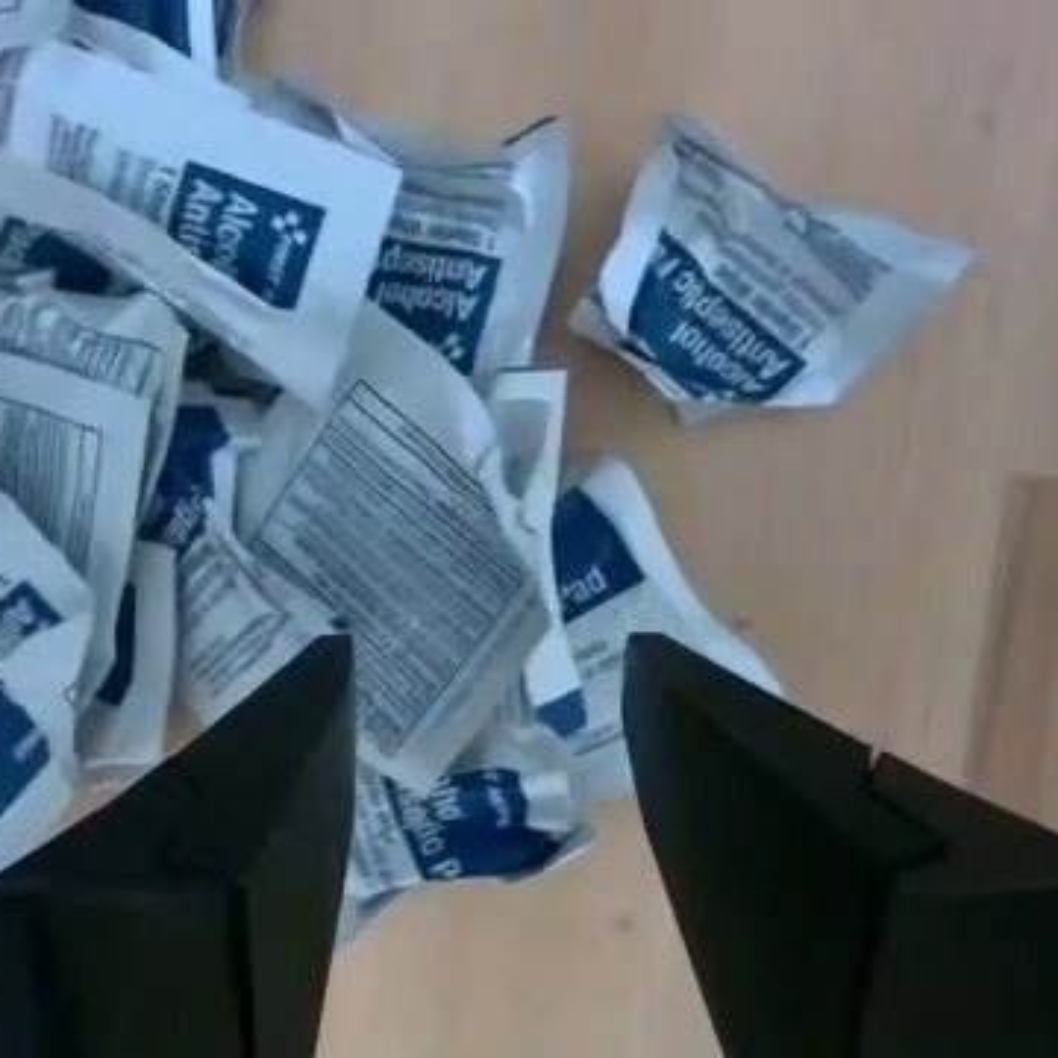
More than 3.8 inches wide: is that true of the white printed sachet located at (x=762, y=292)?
No.
